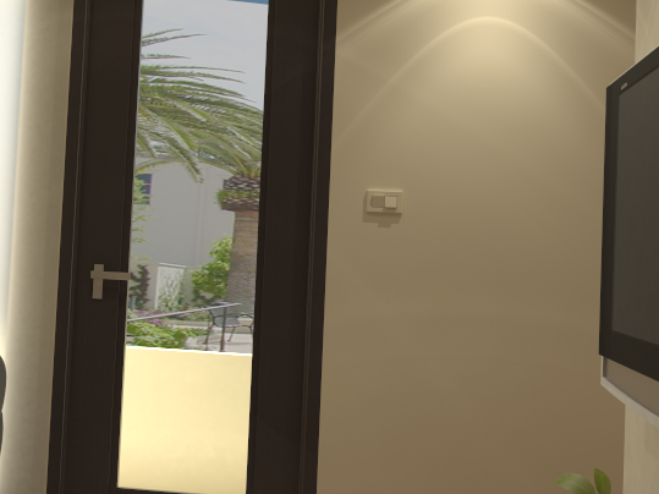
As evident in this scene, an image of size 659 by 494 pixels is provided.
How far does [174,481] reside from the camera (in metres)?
4.07

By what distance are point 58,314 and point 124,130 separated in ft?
2.44

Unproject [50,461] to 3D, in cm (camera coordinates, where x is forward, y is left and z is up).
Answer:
(404, 105, -81)

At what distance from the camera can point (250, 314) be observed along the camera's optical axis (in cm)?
406

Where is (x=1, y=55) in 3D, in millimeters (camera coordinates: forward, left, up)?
(4046, 1259, 735)

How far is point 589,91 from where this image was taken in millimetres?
3942

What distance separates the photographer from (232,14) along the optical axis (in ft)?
13.4

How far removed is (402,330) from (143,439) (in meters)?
1.06

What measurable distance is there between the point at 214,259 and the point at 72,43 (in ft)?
3.26

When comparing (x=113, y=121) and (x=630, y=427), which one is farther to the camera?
(x=113, y=121)

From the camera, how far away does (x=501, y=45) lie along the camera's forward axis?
13.0ft

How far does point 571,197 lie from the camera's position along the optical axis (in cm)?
394

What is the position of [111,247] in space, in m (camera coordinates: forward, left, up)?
(4.06, 0.82, 0.00)

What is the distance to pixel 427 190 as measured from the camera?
397 cm

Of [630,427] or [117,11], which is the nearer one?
[630,427]

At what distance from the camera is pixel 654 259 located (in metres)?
2.26

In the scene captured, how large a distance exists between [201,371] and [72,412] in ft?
1.68

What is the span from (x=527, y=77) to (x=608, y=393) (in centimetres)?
114

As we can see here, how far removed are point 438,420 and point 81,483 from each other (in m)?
1.35

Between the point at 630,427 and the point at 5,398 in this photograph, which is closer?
the point at 630,427

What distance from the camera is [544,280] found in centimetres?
395
